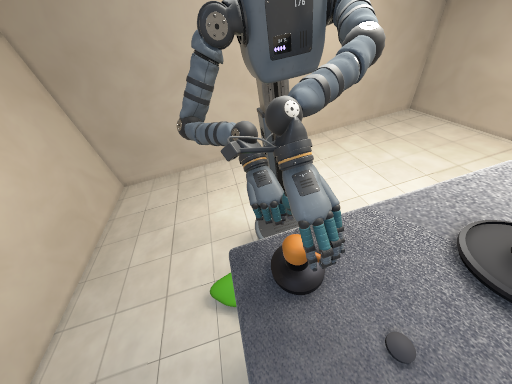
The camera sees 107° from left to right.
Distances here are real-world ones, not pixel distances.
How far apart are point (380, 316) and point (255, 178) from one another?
1.147 ft

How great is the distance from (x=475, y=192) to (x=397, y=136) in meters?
1.90

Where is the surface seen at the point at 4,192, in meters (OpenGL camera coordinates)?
(-1.401, -0.003, -1.065)

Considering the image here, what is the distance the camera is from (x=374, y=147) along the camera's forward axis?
1.97 meters

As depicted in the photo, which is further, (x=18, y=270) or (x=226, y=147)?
(x=18, y=270)

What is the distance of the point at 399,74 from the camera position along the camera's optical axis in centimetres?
219.4

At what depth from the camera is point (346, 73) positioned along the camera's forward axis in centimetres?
33.0

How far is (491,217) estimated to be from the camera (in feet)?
1.50

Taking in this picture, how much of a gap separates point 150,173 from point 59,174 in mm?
798

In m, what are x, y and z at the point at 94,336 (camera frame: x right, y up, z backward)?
(-0.892, -0.798, -1.056)

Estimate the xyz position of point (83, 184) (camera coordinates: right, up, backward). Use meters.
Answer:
(-1.470, 0.064, -1.630)

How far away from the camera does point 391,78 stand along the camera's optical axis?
220.0cm

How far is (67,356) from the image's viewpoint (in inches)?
39.56

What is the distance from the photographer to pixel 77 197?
60.30 inches

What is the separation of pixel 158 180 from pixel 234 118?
111.1cm

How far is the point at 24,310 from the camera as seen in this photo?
1.00m

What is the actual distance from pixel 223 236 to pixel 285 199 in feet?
3.90

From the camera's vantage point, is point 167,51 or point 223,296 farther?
point 167,51

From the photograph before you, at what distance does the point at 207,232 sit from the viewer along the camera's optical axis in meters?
1.49

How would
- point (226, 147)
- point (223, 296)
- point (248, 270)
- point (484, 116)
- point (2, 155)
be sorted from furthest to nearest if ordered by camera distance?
point (484, 116), point (2, 155), point (223, 296), point (248, 270), point (226, 147)

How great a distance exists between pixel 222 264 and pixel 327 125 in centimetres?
203.5

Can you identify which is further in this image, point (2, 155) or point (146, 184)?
point (146, 184)

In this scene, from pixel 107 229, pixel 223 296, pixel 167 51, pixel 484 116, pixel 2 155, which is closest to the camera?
pixel 223 296
